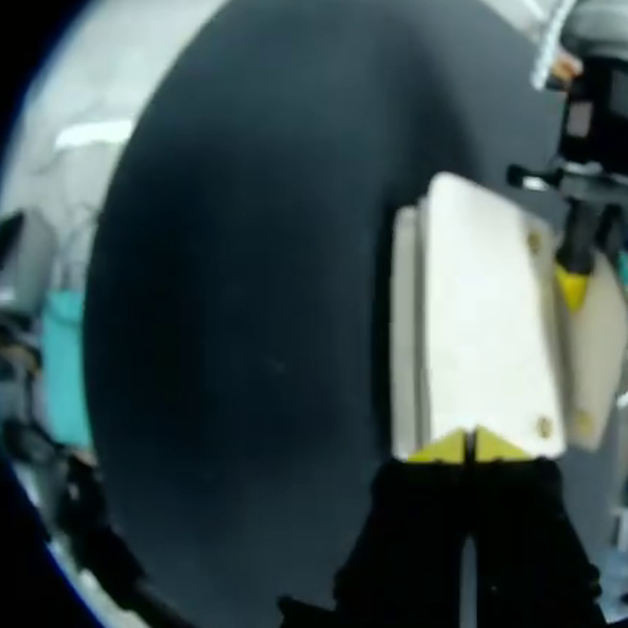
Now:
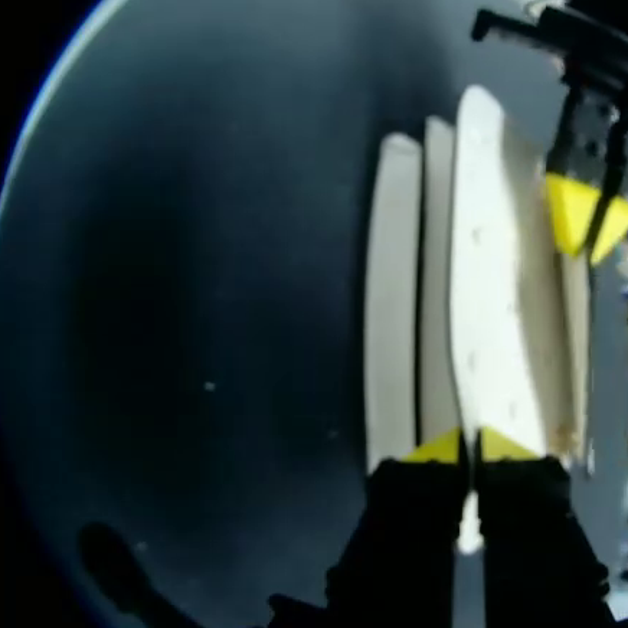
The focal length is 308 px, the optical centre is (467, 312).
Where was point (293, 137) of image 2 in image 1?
[327, 205]
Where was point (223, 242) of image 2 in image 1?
[285, 277]
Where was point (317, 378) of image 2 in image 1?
[340, 365]
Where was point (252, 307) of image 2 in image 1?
[302, 318]
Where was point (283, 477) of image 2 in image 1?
[310, 426]
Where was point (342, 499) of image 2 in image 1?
[347, 447]
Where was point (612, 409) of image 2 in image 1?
hidden
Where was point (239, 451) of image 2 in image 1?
[286, 406]
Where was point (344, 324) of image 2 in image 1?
[360, 333]
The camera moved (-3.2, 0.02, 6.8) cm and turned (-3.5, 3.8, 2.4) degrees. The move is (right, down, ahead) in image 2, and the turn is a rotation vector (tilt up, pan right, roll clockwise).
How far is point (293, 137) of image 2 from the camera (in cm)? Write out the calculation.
In image 1: (327, 205)
Lens distortion: too large to triangulate
Estimated depth ≈ 10.8 cm
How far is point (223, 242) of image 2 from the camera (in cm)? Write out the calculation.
In image 1: (285, 277)
Lens distortion: too large to triangulate
Estimated depth ≈ 8.6 cm
